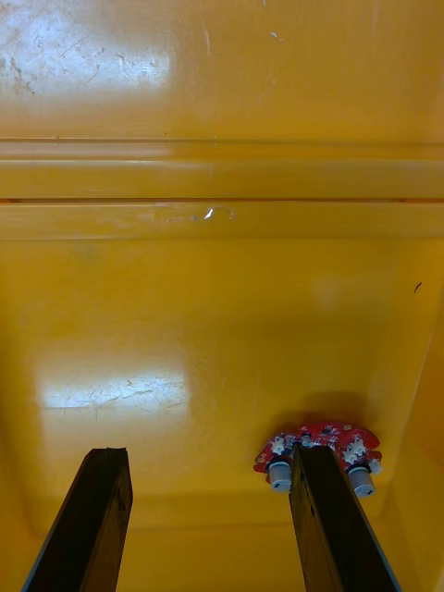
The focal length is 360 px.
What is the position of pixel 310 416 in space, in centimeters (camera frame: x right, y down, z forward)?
(7.2, 9.6, 26.7)

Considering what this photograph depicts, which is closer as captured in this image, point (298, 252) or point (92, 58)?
point (92, 58)

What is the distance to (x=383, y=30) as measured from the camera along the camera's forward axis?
0.176 m

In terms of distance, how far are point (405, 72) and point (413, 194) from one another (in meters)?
0.086

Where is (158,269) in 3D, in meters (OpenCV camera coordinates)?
(-0.033, -0.010, 0.219)

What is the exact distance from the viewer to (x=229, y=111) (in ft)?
0.614

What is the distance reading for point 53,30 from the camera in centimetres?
17.0

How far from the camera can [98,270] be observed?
0.712ft

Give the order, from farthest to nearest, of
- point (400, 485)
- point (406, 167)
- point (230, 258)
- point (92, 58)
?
point (400, 485)
point (230, 258)
point (92, 58)
point (406, 167)

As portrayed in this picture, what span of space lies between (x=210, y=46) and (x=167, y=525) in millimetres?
349

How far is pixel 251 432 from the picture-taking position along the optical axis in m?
0.270

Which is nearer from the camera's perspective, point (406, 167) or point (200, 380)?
point (406, 167)

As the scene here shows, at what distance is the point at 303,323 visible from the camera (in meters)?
0.237

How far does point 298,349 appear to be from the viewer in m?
0.244

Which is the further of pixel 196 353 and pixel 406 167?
pixel 196 353

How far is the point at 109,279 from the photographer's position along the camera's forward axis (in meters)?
0.220

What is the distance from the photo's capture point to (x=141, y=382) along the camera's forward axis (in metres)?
0.249

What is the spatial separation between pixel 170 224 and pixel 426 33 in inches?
6.38

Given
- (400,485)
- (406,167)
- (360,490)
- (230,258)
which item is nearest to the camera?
(406,167)

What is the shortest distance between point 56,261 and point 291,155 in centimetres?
14.6

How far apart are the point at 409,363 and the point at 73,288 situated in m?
0.231

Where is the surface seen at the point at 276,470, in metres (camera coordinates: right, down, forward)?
(0.047, 0.136, 0.267)

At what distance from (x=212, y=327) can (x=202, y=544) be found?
0.666 feet
